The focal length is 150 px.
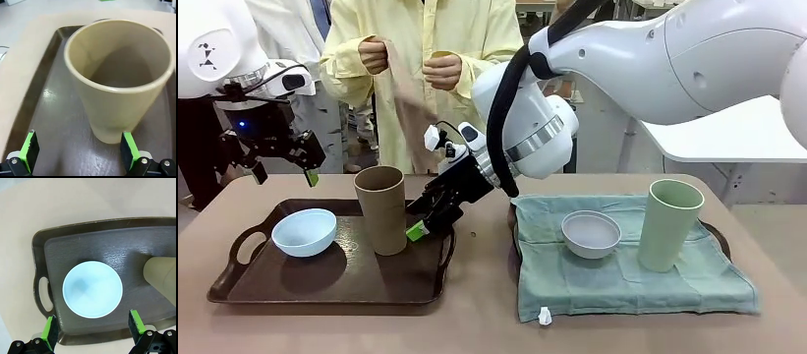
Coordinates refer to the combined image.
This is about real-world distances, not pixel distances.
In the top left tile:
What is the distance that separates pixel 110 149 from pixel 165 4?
10.223ft

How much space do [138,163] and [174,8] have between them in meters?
2.833

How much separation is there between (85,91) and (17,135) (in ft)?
0.622

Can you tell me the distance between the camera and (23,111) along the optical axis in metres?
0.256

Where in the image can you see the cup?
(120,79)

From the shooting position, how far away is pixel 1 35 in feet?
7.562

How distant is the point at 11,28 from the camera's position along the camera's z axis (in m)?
2.418

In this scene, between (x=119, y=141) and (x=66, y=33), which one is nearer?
(x=119, y=141)

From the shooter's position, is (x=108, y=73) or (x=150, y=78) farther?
(x=108, y=73)

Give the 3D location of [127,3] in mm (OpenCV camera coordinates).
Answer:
(733, -1531, 2423)

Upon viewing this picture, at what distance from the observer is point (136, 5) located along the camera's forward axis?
92.30 inches

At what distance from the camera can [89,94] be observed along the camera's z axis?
4.23 inches

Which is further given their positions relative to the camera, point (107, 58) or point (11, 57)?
point (11, 57)

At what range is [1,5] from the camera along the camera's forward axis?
361.0cm

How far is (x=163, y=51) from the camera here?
0.118 metres

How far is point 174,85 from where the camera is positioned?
0.842 ft

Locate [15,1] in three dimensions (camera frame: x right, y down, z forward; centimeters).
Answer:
(-193.6, -238.1, 334.9)

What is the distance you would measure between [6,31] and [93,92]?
292.4 centimetres
